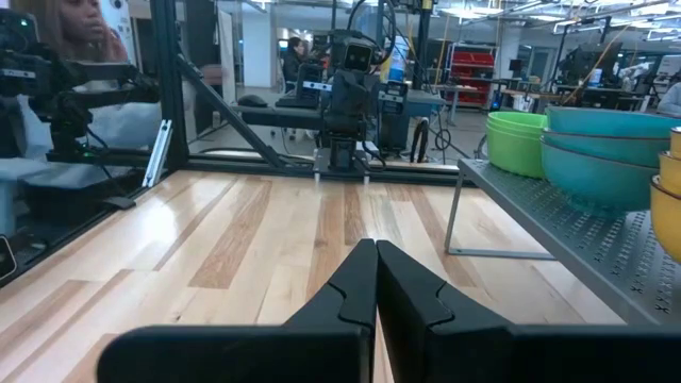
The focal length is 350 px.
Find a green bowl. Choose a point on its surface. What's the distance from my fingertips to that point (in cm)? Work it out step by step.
Where the fingertips would meet: pixel (375, 253), depth ≈ 10.9 cm
Green bowl: pixel (514, 150), depth ≈ 38.5 cm
Forward = object depth − fingertip depth = 38.5 − 10.9 = 27.6 cm
Right of the fingertips ≈ 18.2 cm
Down from the fingertips ≈ -6.8 cm
Distance = √(forward² + right² + down²) = √(27.6² + 18.2² + (-6.8)²) = 33.8 cm
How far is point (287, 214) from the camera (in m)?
0.58
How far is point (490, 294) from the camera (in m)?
0.41
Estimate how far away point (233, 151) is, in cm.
83.5
